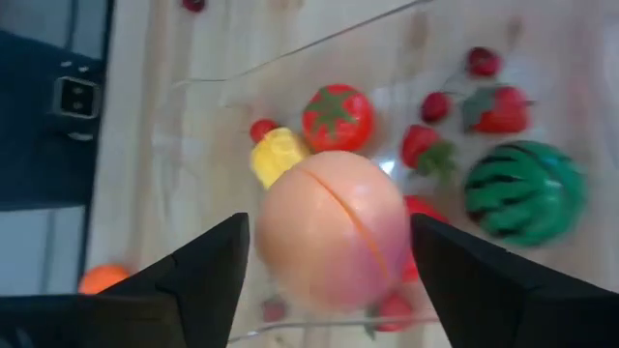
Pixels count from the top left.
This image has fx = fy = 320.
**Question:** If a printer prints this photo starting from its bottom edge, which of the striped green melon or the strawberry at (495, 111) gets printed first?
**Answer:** the striped green melon

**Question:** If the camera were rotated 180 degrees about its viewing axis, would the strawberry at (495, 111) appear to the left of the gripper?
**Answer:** yes

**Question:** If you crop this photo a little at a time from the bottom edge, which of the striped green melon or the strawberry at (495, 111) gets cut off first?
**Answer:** the striped green melon

